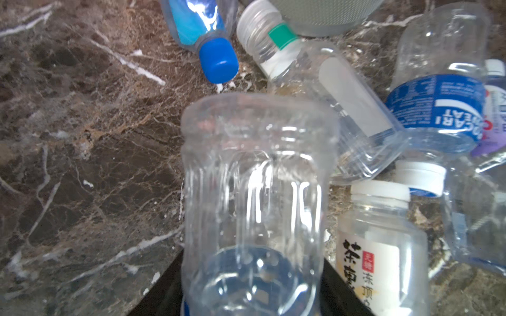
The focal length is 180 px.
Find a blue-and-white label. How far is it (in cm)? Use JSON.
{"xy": [440, 101], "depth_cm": 13.8}
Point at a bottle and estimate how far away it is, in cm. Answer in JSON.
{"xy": [382, 265], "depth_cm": 11.8}
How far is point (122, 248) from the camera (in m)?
0.151
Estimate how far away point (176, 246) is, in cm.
15.6
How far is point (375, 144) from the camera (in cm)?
12.5
